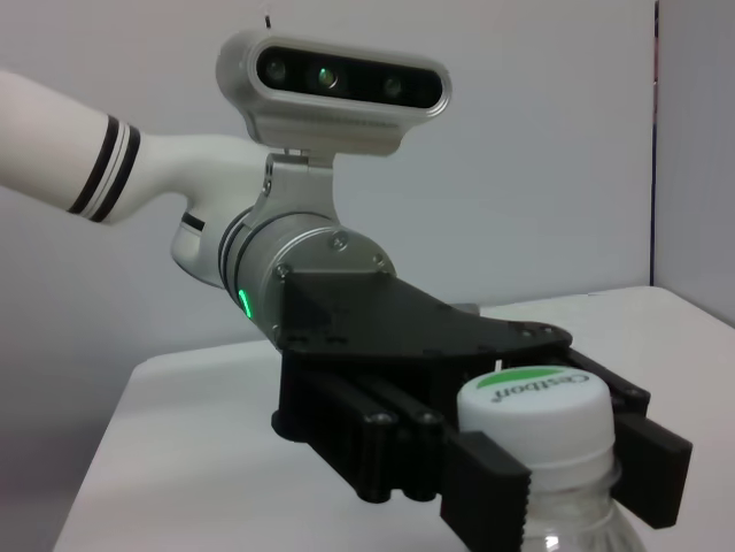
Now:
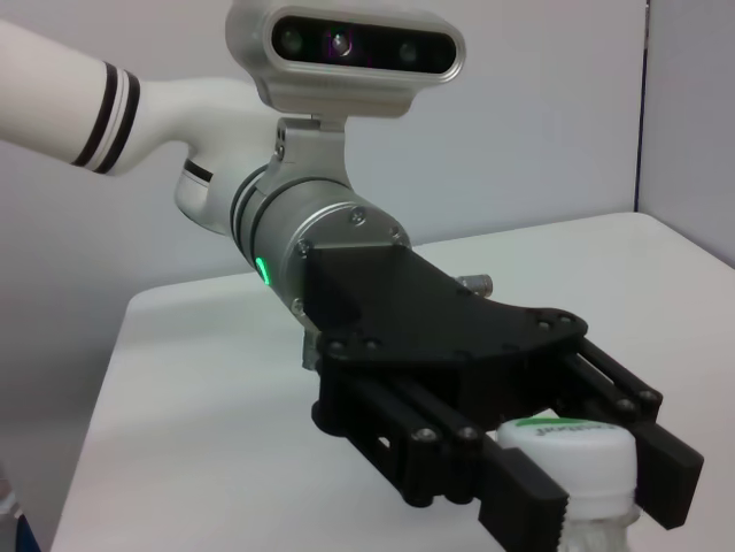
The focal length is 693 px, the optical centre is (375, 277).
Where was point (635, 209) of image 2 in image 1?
[651, 284]
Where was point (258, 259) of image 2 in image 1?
[241, 291]
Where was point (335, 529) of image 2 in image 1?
out of view
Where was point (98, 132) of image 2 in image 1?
[94, 180]
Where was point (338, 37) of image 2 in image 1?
[324, 71]
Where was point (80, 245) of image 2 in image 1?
[89, 313]
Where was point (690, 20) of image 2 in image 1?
[696, 94]
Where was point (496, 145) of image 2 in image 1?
[506, 217]
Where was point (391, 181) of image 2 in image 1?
[400, 252]
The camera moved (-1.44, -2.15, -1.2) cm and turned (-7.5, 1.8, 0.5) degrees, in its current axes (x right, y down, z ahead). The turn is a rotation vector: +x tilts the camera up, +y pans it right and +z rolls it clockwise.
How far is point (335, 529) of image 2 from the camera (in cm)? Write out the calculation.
Match in image 1: out of view, so can't triangulate
Depth ≈ 42.7 cm
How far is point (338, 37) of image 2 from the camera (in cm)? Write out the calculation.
Match in image 1: (324, 71)
Lens distortion: small
Without the rotation = (324, 71) rotated by (7.5, -1.8, -0.5) degrees = (297, -33)
Parallax in y = -33 - 37 = -70 px
Pixels from centre = -33 - 277 = -310 px
Depth = (focal length × move down - pixels from centre × move ahead) / parallax = (693 × (-2.15) - (-310) × (-1.2)) / (-70) = (-1489.95 - 372) / (-70) = -1861.95 / (-70) = 26.6 cm
